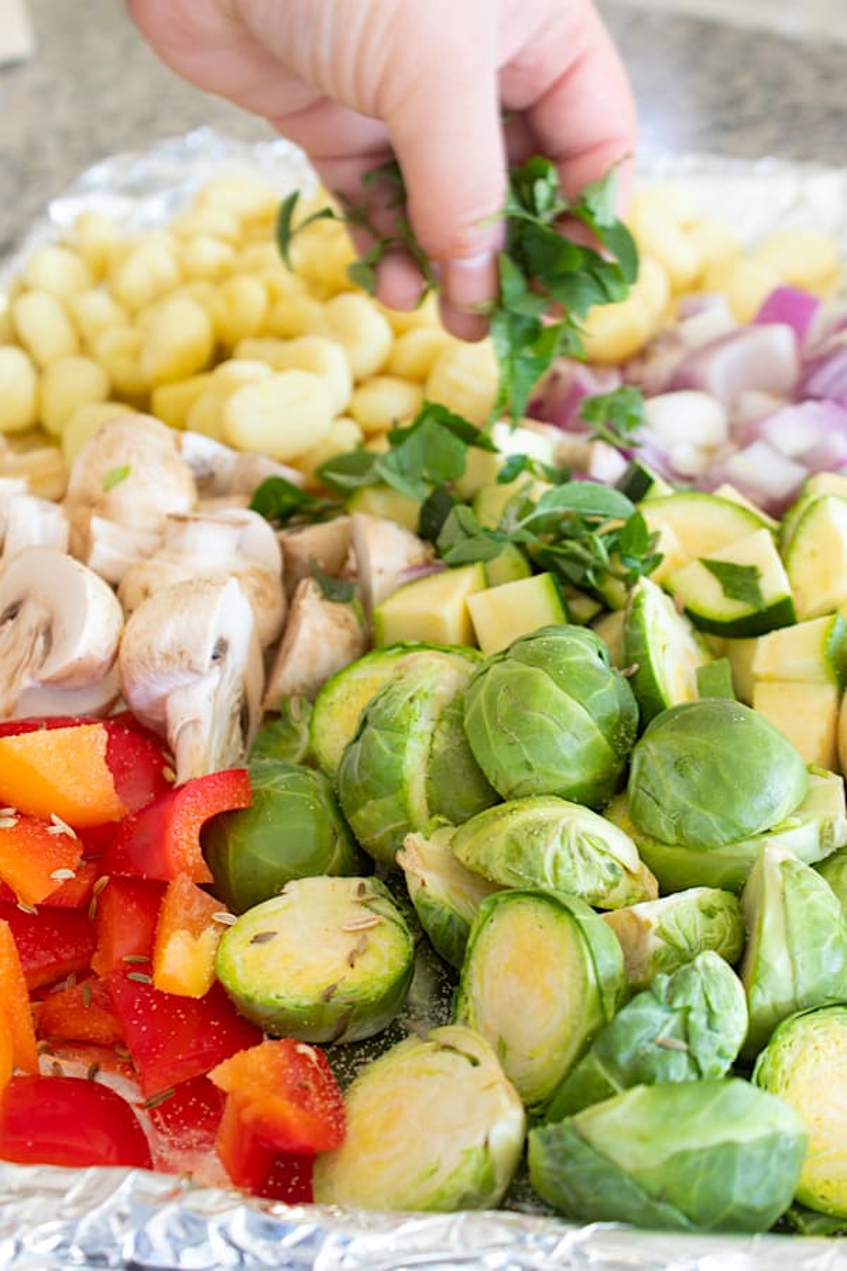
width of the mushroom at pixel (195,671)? 3.6 cm.
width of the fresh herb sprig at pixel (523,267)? 7.8 cm.
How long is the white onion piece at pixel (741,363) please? 3.1 cm.
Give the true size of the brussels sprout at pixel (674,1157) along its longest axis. 4.0 cm.
